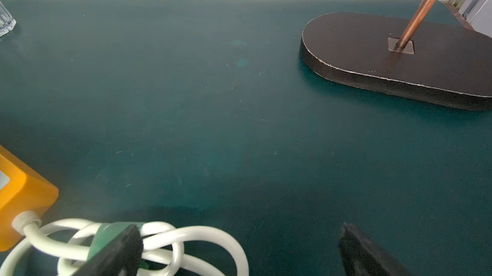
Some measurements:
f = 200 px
how far left-right is the orange plastic power strip relative to the hand
Answer:
Left: 166 mm.
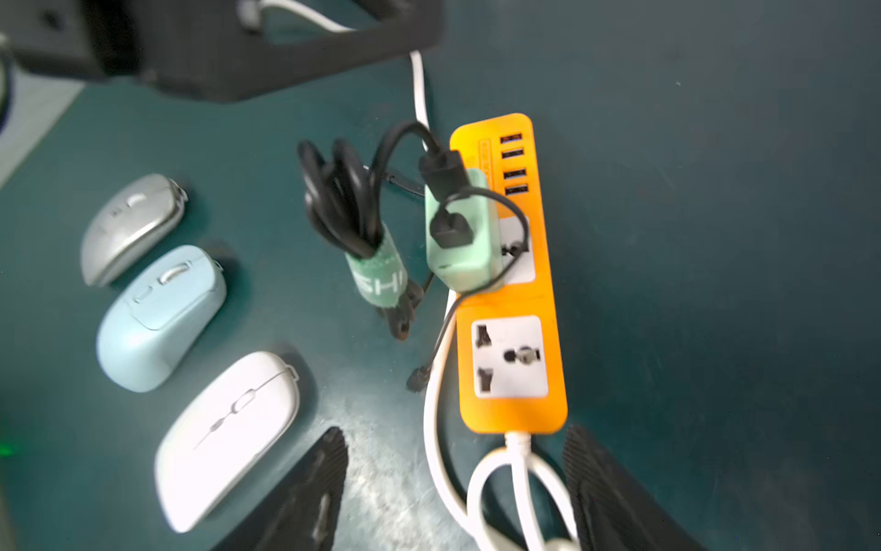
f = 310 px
how far left-right is the pale green adapter seen at (466, 267) relative to the hand
Answer:
Right: 6 mm.
